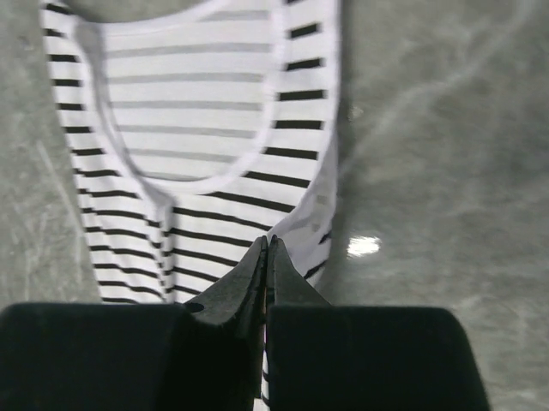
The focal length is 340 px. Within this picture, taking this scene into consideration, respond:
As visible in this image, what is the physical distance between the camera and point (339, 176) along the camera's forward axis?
210 millimetres

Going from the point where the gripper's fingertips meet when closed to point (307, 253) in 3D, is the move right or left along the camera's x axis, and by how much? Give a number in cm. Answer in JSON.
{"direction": "right", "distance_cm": 2.0}

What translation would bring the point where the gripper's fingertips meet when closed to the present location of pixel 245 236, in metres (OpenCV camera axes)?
(-0.021, 0.006, 0.103)

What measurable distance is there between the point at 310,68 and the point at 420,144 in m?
0.08

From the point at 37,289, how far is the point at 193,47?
0.36m

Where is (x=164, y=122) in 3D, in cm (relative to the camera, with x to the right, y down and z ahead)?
(-8.8, -6.1, 25.4)

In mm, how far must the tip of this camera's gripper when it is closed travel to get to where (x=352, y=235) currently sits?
86

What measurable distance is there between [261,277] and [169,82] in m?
0.19

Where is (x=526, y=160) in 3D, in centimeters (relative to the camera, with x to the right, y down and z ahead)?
(12.4, -2.2, 16.8)

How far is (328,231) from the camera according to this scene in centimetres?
19.5

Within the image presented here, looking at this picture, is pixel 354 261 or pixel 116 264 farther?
pixel 116 264

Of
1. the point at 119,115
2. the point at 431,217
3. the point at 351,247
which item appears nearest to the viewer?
the point at 431,217

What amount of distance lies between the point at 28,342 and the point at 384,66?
192mm

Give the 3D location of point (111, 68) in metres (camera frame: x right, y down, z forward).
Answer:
(-0.132, -0.106, 0.260)

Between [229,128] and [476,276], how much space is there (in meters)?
0.18

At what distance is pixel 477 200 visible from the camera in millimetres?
183

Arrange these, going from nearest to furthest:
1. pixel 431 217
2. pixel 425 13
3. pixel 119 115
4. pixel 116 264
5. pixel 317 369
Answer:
1. pixel 317 369
2. pixel 425 13
3. pixel 431 217
4. pixel 119 115
5. pixel 116 264

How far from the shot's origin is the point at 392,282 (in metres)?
0.22

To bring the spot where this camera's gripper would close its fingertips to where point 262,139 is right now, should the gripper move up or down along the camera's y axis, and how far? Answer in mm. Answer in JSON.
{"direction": "up", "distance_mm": 62}

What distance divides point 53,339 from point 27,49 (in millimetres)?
361

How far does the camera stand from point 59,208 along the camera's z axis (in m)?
0.34

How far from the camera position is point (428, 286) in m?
0.21

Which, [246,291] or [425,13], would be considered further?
[425,13]

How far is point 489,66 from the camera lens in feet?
0.54

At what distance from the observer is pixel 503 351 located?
0.654 ft

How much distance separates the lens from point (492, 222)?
0.18 meters

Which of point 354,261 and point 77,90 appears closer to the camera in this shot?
point 354,261
